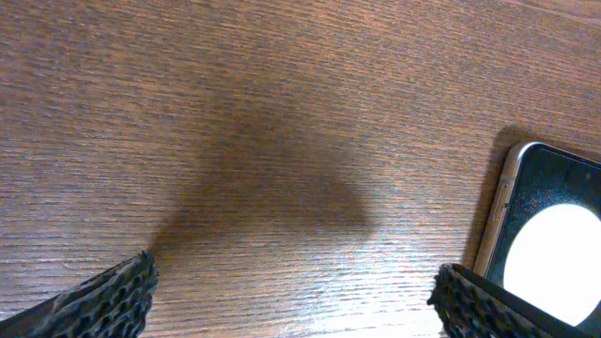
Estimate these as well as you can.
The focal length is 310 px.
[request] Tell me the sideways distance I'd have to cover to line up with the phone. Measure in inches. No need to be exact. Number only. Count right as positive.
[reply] +4
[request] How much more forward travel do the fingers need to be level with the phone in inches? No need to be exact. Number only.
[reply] 1
